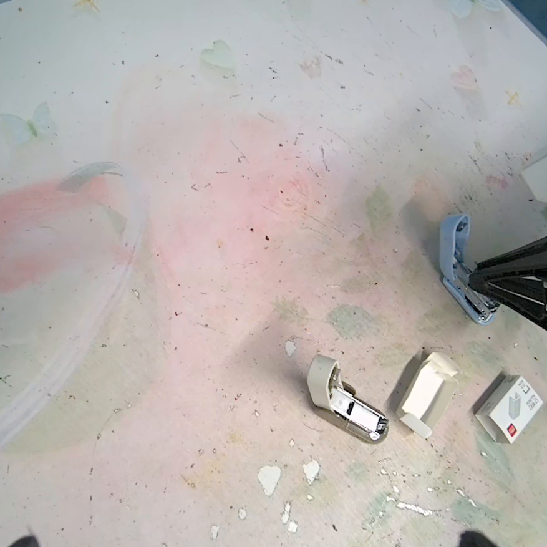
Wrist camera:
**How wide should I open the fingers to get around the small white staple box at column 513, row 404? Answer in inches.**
1.6 in

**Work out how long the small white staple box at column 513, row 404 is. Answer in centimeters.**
5.8 cm

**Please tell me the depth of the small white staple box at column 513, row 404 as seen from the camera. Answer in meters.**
0.375 m

